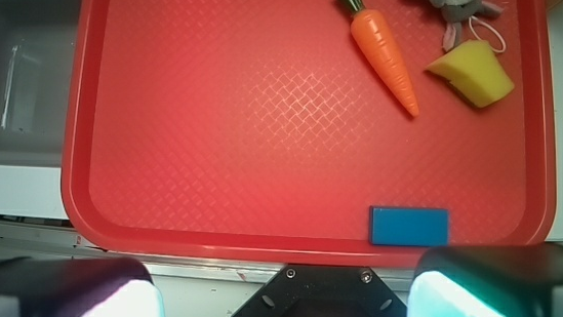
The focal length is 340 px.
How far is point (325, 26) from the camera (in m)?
0.30
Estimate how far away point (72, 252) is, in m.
0.30
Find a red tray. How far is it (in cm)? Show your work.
Pixel: (229, 110)
Endpoints: (72, 79), (551, 99)
Size in the image = sqrt((551 - 72)^2 + (99 - 79)^2) = 479 px
Actual size: about 41.3 cm
Depth = focal length * actual size / size in the image = 340 * 41.3 / 479 = 29.3 cm
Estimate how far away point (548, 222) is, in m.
0.26
